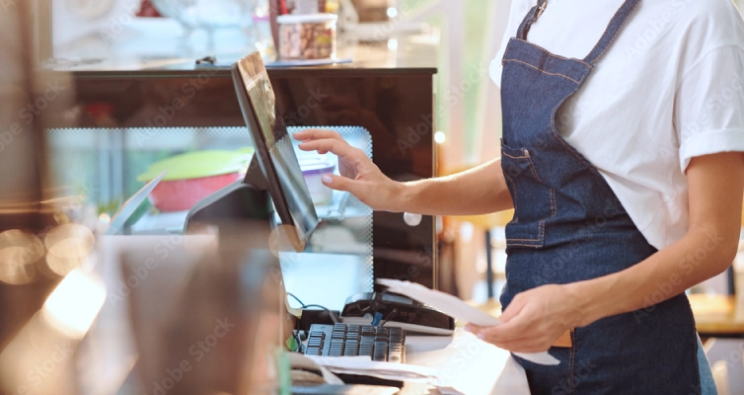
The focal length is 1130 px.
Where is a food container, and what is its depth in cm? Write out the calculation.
Position in the image: (194, 177)
Edges: (150, 194), (252, 156)
Span in pixels = sqrt((252 - 150)**2 + (194 - 156)**2) = 109 px
True span ~ 24.7 cm
Distance from the camera = focal length * true span / span in pixels = 1130 * 24.7 / 109 = 256.1 cm
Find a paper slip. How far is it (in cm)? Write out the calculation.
Position in the image: (456, 310)
Edges: (381, 278), (558, 361)
Span in pixels = sqrt((558 - 381)**2 + (361 - 278)**2) = 195 px
True span ~ 30.6 cm
Distance from the camera = focal length * true span / span in pixels = 1130 * 30.6 / 195 = 177.3 cm
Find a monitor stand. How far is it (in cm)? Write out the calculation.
Position in the image: (234, 204)
Edges: (184, 228), (266, 189)
Span in pixels = sqrt((266 - 184)**2 + (228 - 189)**2) = 91 px
True span ~ 16.7 cm
Distance from the camera = focal length * true span / span in pixels = 1130 * 16.7 / 91 = 207.4 cm
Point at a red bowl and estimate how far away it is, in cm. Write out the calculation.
Position in the image: (188, 191)
Edges: (150, 201), (242, 176)
Span in pixels = sqrt((242 - 150)**2 + (201 - 176)**2) = 95 px
True span ~ 21.7 cm
Distance from the camera = focal length * true span / span in pixels = 1130 * 21.7 / 95 = 258.1 cm
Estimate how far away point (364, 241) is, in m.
2.579
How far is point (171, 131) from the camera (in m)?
2.554
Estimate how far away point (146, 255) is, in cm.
159.7
